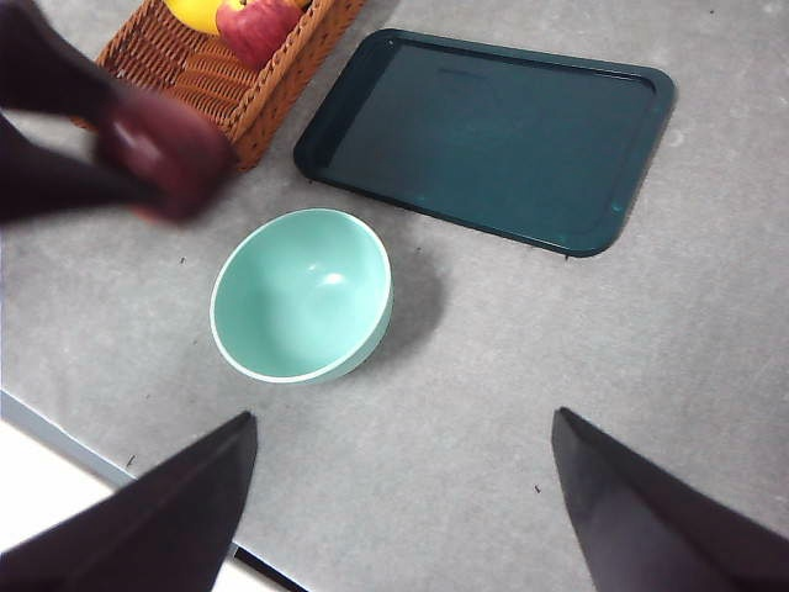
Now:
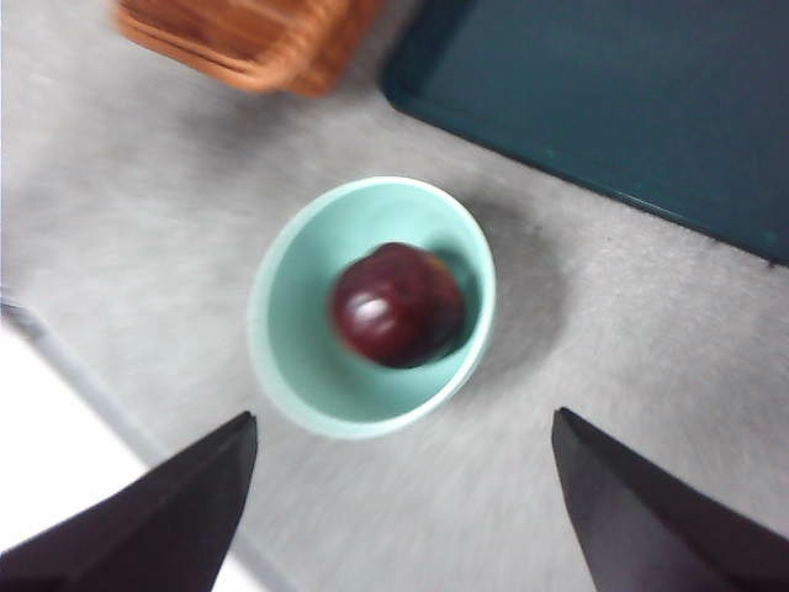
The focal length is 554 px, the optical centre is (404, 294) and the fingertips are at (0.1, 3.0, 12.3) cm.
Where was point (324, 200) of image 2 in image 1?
[263, 225]
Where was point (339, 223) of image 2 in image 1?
[274, 244]
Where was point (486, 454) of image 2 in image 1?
[393, 407]
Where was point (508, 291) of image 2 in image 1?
[401, 293]
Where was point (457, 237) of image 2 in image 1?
[364, 246]
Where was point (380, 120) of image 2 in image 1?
[294, 184]
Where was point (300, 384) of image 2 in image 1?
[242, 359]
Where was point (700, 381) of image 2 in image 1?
[531, 333]
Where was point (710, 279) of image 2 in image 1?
[531, 269]
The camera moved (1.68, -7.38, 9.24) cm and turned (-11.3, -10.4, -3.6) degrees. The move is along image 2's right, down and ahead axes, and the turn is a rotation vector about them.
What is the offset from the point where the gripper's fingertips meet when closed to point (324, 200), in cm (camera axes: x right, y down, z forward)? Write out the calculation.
In image 1: (263, 225)
Lens distortion: small
Without the rotation = (263, 225) rotated by (11.3, 10.4, 3.6) degrees = (371, 107)
Disparity in y = 107 - 200 = -93 px
Pixels from centre = 107 - 294 = -187 px
Depth = (focal length * move down - pixels from centre * move ahead) / disparity = (554 * (-7.38) - (-187) * 9.24) / (-93) = (-4088.52 - (-1727.88)) / (-93) = -2360.64 / (-93) = 25.4 cm
Right of the camera = (x - centre x) * depth / focal length = (324 - 404) * 25.4 / 554 = -3.7 cm
Down from the camera = (y - centre y) * depth / focal length = (200 - 294) * 25.4 / 554 = -4.3 cm
From the fingertips = (right, down, depth) - fingertips = (-3.7, -4.3, 25.4) - (0.1, 3.0, 12.3) = (-3.8, -7.3, 13.1) cm
If I closed now, would that point be between the fingertips? no
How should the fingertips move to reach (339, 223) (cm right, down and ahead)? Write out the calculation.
In image 1: (274, 244)
Lens distortion: small
Without the rotation = (274, 244) rotated by (11.3, 10.4, 3.6) degrees = (381, 128)
Disparity in y = 128 - 223 = -95 px
Pixels from centre = 128 - 294 = -166 px
Depth = (focal length * move down - pixels from centre * move ahead) / disparity = (554 * (-7.38) - (-166) * 9.24) / (-95) = (-4088.52 - (-1533.84)) / (-95) = -2554.68 / (-95) = 26.9 cm
Right of the camera = (x - centre x) * depth / focal length = (339 - 404) * 26.9 / 554 = -3.2 cm
Down from the camera = (y - centre y) * depth / focal length = (223 - 294) * 26.9 / 554 = -3.4 cm
From the fingertips = (right, down, depth) - fingertips = (-3.2, -3.4, 26.9) - (0.1, 3.0, 12.3) = (-3.3, -6.4, 14.6) cm
If I closed now, would that point be between the fingertips? no
